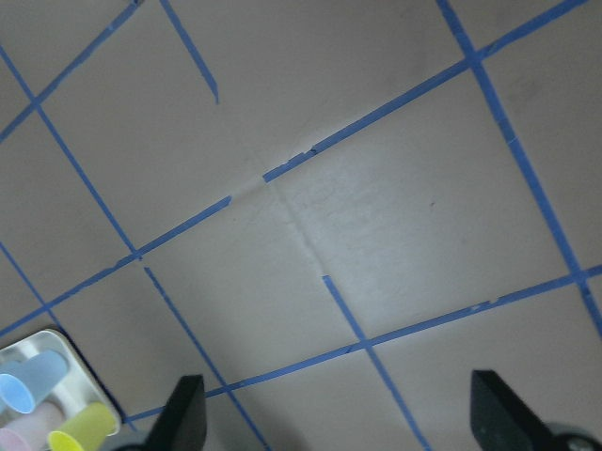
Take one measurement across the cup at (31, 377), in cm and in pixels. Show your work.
Real size ≈ 6.6 cm
Edge pixels: (19, 365), (48, 394)
Apparent size = √((48 - 19)² + (394 - 365)²) = 41 px
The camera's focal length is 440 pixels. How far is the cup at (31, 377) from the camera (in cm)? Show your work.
Distance from the camera = focal length · real size / apparent size = 440 · 6.6 / 41 = 70.8 cm
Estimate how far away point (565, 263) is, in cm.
43.7
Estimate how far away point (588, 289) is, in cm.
43.8
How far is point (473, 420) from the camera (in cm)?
14.4
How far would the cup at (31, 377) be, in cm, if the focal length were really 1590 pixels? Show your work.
Distance from the camera = focal length · real size / apparent size = 1590 · 6.6 / 41 = 256.0 cm
